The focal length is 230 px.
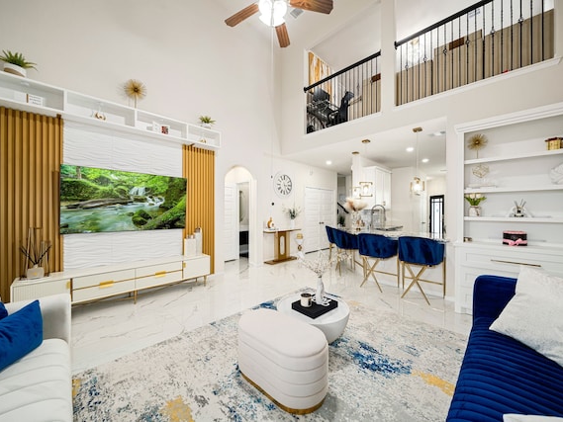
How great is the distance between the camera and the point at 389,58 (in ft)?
12.3

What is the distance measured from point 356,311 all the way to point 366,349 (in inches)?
30.4

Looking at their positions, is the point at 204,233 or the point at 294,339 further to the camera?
the point at 204,233

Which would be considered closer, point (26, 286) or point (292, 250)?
point (26, 286)

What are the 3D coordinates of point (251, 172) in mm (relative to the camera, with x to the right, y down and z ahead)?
(-645, -861, 5151)

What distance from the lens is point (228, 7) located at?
465 cm

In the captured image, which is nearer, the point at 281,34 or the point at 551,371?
the point at 551,371

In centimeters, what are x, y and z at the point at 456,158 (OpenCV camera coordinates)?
(236, -70, 299)

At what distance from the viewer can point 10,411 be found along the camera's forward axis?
3.29 ft

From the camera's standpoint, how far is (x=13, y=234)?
9.01 feet

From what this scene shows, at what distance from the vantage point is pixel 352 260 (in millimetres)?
4675

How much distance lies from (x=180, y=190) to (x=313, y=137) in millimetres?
2921

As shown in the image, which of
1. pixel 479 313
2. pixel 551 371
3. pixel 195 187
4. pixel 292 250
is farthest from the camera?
pixel 292 250

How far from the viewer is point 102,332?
8.19 feet

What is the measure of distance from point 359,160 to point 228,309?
429 cm

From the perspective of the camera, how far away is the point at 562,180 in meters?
2.35

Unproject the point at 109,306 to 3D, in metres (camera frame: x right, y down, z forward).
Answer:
(-2.27, 1.27, 3.13)

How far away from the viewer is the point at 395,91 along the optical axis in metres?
3.73

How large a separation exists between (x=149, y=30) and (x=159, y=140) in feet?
5.90

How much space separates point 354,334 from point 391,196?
5.39m

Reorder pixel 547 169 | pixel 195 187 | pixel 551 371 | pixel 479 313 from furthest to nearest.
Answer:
pixel 195 187 → pixel 547 169 → pixel 479 313 → pixel 551 371

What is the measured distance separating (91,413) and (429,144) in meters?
5.76

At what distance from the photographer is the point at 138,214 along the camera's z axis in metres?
3.54
